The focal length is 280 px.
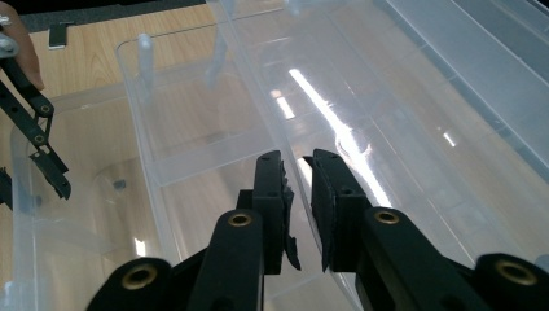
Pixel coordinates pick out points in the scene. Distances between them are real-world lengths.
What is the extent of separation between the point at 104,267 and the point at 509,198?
0.443m

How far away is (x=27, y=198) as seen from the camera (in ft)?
0.621

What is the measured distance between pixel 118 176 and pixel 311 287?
9.03 inches

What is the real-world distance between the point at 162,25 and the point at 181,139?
0.216 m

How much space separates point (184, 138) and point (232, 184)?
0.083 metres

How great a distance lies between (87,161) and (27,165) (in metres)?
0.109

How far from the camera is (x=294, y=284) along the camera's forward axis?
264 mm

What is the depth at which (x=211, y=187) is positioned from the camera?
304mm

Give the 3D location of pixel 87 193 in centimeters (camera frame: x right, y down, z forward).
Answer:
(-19.3, 3.8, 28.9)

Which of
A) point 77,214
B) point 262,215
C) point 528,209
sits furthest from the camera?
point 528,209

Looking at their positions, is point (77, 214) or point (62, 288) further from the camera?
point (77, 214)

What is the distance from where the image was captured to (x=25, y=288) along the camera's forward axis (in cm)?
16.1

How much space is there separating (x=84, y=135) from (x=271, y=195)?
1.074 ft

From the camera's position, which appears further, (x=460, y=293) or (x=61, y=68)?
(x=61, y=68)

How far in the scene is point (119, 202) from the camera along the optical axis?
11.29 inches

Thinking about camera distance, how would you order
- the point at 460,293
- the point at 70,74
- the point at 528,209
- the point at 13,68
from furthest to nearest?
the point at 70,74
the point at 528,209
the point at 13,68
the point at 460,293

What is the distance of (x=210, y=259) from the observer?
57 mm

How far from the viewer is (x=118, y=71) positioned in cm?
37.7

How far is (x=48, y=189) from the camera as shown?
225mm

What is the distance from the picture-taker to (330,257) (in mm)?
82

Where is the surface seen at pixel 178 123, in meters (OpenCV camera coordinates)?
(-0.115, -0.040, 0.339)

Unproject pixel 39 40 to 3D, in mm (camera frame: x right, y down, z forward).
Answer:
(-325, -161, 388)
